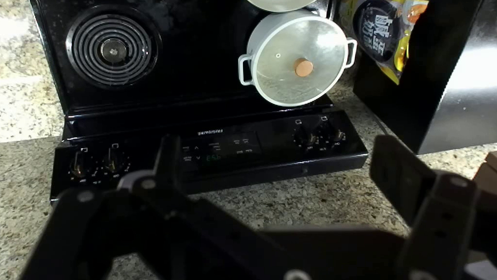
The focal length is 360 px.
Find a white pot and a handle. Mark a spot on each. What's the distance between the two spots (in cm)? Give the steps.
White pot: pixel (297, 37), depth: about 84.5 cm
Handle: pixel (352, 41), depth: about 87.9 cm
Gap in the image plane: about 14.6 cm
Depth gap = 87.9 - 84.5 = 3.4 cm
Straight-line distance = sqrt(gap in the image plane^2 + depth gap^2) = sqrt(14.6^2 + 3.4^2) = 15.0 cm
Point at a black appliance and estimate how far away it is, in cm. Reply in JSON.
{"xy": [449, 109], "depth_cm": 84.7}
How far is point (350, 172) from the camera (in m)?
0.95
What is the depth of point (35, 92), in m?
0.94
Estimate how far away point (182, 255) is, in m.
0.10
